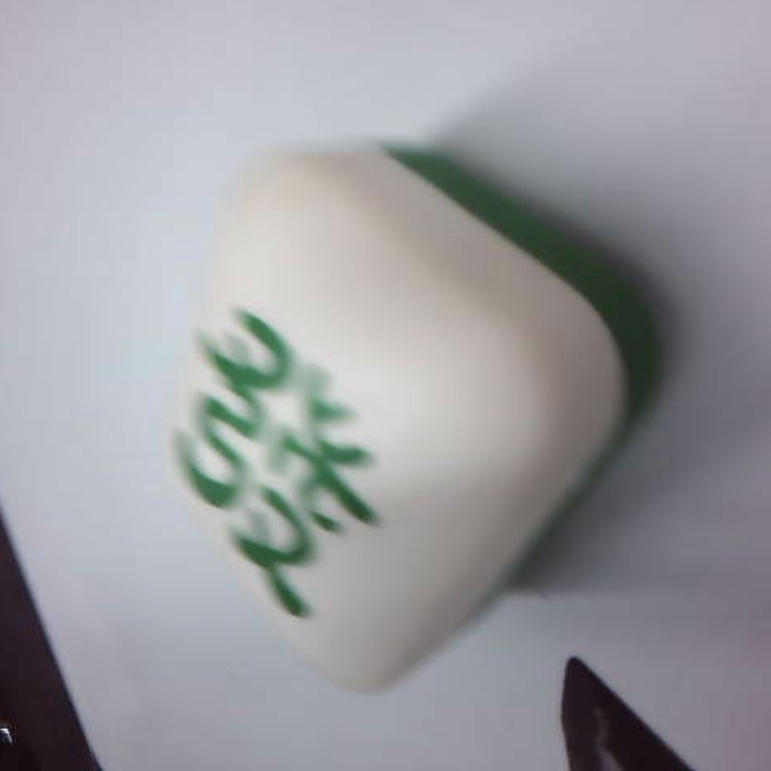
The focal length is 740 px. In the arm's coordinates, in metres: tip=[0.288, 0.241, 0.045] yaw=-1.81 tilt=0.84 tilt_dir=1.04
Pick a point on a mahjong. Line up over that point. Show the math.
Mahjong: pixel (396, 413)
Spot straight below the gripper: (488, 541)
Error right in the image ≈ -0.012 m
Error up in the image ≈ 0.022 m
Image right, in the arm's axes = (cos(yaw), sin(yaw)) = (cos(-1.81), sin(-1.81)) = (-0.237, -0.972)
Image up, in the arm's axes = (-sin(yaw), cos(yaw)) = (0.972, -0.237)
Move = error right · image right + error up · image up = -0.012 · (-0.237, -0.972) + 0.022 · (0.972, -0.237) = (0.024, 0.006) m
Target = tip + move = (0.288, 0.241) + (0.024, 0.006) = (0.312, 0.247) m
Distance to move = √(0.024² + 0.006²) = 0.025 m
Lined up already (within 0.02 m)? 0.025 ≥ 0.02, so no
